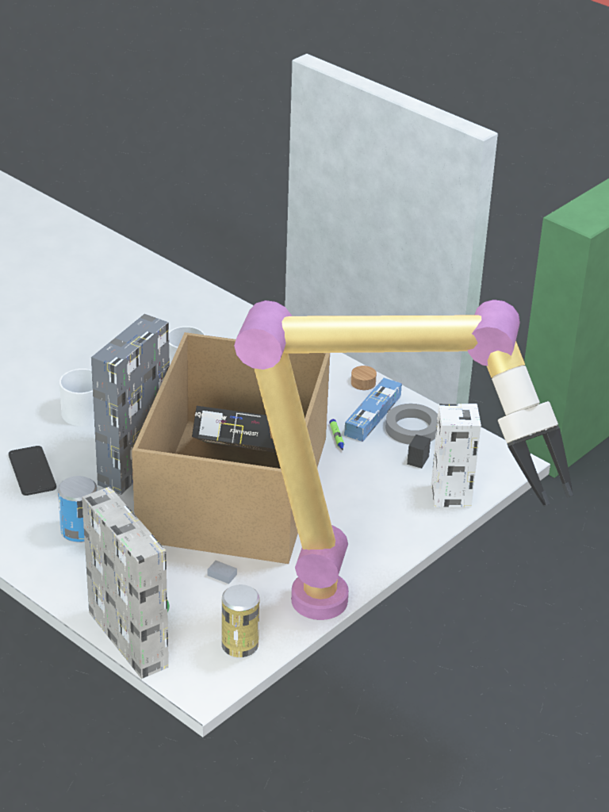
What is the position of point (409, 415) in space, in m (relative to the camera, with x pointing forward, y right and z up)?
(3.592, 0.222, -0.019)

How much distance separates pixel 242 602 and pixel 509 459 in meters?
0.796

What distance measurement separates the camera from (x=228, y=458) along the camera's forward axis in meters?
3.459

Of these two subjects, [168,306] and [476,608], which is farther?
[476,608]

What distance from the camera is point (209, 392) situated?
11.494ft

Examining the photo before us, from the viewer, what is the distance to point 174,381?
3.363m

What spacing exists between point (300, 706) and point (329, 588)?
114.7 cm

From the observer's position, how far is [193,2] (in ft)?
24.833

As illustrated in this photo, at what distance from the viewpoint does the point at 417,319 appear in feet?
9.345

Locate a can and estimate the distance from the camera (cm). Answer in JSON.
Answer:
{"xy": [73, 506], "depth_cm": 318.2}

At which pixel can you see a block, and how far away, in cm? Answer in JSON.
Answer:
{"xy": [222, 572], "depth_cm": 316.1}

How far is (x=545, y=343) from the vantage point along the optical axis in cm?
469.6

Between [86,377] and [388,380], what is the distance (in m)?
0.643

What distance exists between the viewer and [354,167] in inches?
186.99

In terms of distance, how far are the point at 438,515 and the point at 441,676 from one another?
3.345 ft

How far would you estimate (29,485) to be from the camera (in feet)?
11.025

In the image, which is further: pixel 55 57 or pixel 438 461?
pixel 55 57

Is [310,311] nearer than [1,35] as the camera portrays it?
Yes

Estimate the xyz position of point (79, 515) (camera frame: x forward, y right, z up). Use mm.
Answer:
(3197, -424, -207)
